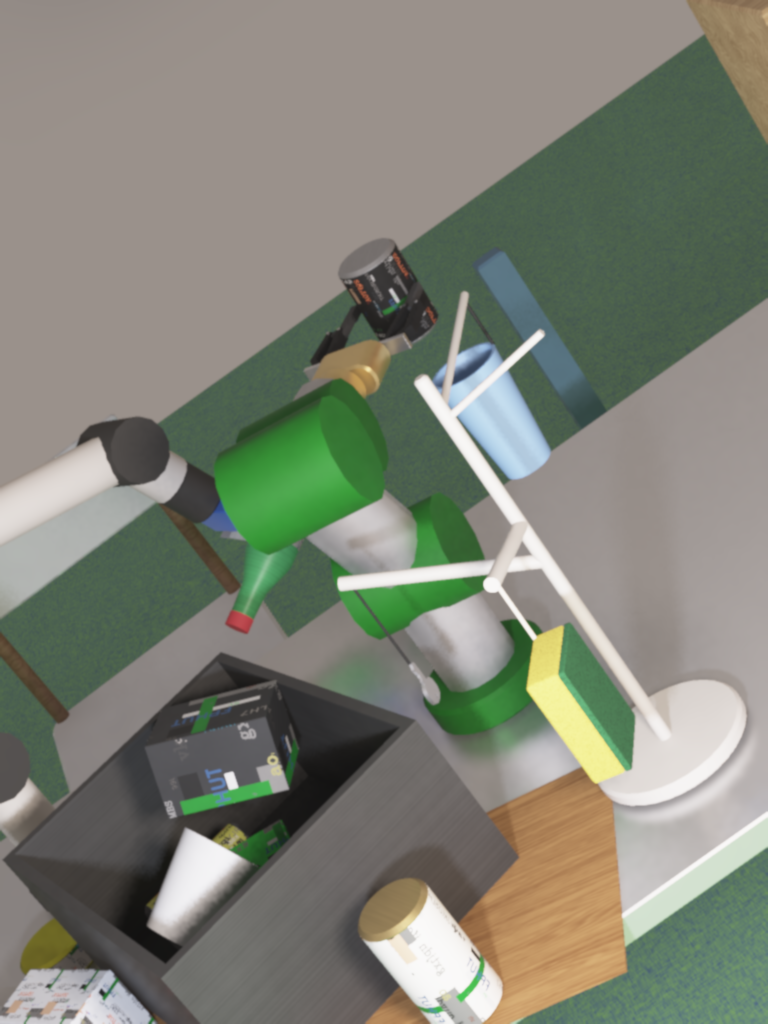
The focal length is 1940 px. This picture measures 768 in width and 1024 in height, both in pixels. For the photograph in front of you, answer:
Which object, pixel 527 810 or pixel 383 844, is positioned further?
pixel 527 810

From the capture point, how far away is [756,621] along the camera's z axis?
1.799 meters

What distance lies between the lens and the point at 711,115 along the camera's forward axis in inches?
216.98

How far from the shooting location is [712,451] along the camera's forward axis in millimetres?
2117

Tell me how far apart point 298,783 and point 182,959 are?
0.491 metres

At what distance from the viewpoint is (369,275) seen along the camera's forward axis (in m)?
2.160

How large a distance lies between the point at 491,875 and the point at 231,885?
0.772 feet

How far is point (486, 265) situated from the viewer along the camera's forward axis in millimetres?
2791

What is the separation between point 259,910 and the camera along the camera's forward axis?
159.0 cm

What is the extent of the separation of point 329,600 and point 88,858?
245.4 centimetres

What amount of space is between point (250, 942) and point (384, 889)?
0.123 metres

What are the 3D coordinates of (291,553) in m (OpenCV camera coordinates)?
(-0.110, 0.049, 2.316)

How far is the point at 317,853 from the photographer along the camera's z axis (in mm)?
1612

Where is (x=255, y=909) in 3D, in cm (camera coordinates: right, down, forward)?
(-10.5, 32.5, 158.8)

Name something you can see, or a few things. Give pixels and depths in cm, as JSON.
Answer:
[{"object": "key", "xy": [427, 685], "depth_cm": 171.8}, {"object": "can", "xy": [383, 286], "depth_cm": 216.7}]

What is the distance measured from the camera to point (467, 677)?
192.1cm

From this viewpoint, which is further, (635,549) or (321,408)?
(635,549)

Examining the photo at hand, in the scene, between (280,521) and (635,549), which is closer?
(280,521)
